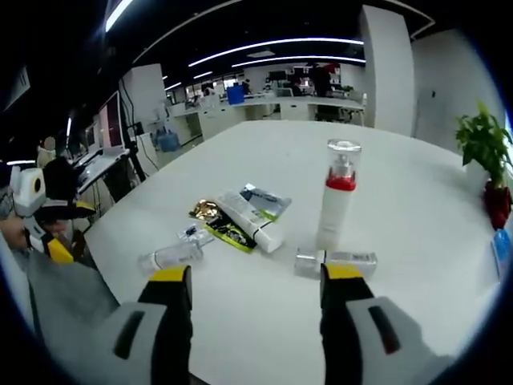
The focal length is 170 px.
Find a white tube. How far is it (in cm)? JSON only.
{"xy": [268, 236], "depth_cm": 24.9}
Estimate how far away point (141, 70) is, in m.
2.853
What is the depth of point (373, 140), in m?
0.617
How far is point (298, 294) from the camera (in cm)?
18.8
